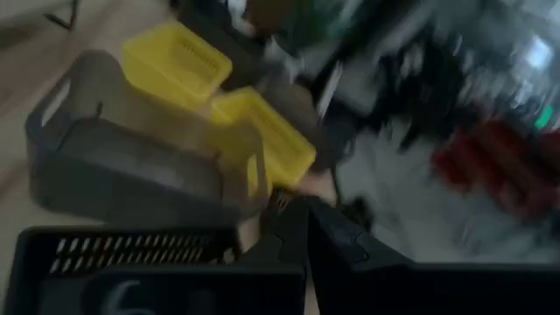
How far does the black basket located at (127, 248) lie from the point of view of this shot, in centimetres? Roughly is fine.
roughly 22cm
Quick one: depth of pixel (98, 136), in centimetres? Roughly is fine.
roughly 30cm
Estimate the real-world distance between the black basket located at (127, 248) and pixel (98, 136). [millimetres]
roughly 150mm
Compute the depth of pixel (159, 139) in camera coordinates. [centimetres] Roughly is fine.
roughly 35cm
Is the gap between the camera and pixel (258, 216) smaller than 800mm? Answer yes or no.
yes
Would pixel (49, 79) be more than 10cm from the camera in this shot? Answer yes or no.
yes
